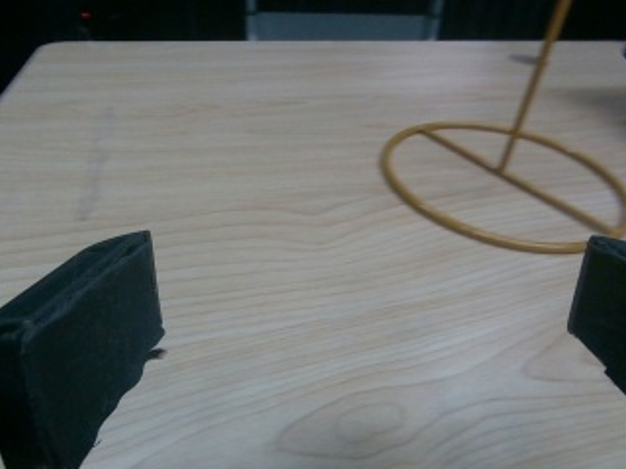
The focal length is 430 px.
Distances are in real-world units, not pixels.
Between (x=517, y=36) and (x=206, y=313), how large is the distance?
8.988ft

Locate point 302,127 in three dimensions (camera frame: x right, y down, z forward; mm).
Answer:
(-8, -81, 325)

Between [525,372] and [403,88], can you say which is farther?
[403,88]

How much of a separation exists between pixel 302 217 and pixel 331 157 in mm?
75

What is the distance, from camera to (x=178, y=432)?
13.9 centimetres

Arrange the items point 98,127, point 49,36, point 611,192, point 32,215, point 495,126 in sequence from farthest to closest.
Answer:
point 49,36
point 495,126
point 98,127
point 611,192
point 32,215

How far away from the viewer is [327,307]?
18.4 centimetres

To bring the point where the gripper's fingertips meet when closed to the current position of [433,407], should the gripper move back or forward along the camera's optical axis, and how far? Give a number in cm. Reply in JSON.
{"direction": "forward", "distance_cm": 3.6}

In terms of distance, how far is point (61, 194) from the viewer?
241 millimetres

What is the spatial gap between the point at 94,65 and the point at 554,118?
434 millimetres

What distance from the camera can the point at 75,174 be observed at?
0.845ft

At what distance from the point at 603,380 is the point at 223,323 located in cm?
15.1

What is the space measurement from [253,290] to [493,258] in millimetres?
122

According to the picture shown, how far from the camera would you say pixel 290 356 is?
16.3cm

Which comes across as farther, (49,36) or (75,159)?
(49,36)

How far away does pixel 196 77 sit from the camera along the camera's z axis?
0.403 metres

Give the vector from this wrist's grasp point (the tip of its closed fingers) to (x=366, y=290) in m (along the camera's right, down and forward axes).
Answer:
(0.012, 0.018, 0.079)

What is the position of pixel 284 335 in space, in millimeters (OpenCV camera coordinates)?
(-11, 40, 171)

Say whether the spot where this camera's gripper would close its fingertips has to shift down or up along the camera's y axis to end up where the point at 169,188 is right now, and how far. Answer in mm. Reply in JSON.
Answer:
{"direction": "up", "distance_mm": 34}

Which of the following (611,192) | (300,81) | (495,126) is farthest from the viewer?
(300,81)

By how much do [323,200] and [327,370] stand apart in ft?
0.376

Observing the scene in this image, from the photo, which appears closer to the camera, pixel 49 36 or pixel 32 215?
pixel 32 215

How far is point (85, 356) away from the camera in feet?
0.215

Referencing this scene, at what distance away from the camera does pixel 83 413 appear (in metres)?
0.065

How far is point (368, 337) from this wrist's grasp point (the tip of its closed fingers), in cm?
6.9

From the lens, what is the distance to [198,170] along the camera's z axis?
0.268m

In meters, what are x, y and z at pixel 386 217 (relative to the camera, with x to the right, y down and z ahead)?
(0.041, -0.009, 0.238)
